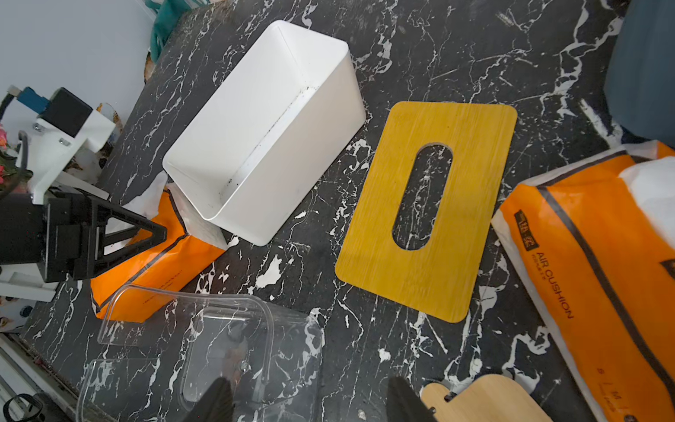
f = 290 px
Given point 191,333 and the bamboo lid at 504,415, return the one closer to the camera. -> The bamboo lid at 504,415 is nearer the lens.
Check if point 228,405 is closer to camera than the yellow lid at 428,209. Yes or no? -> yes
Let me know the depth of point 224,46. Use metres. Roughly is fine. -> Looks like 0.55 metres.
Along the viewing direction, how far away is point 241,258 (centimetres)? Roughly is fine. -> 36 centimetres, roughly.
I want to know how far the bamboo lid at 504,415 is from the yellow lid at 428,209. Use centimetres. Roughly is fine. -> The distance is about 17 centimetres.
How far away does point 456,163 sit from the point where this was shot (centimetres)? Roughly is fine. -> About 31 centimetres.
